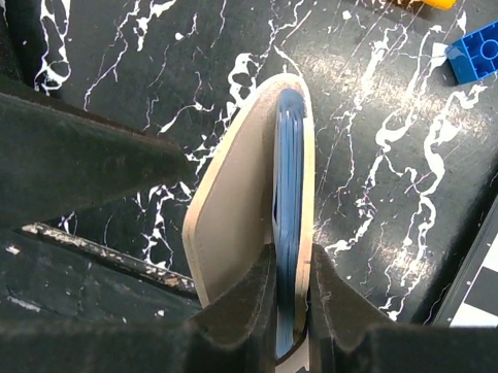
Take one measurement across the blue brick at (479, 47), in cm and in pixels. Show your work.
Physical size: about 3.2 cm
Opposite edges: (472, 31), (492, 73)
Size in the image = sqrt((492 - 472)^2 + (73 - 31)^2) = 47 px
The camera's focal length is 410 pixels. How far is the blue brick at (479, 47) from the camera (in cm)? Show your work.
Distance from the camera = focal length * physical size / size in the image = 410 * 3.2 / 47 = 27.9 cm
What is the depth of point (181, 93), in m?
0.337
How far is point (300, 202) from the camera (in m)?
0.120
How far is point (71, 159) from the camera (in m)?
0.130
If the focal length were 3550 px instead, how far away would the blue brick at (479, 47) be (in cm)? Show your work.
Distance from the camera = focal length * physical size / size in the image = 3550 * 3.2 / 47 = 241.7 cm
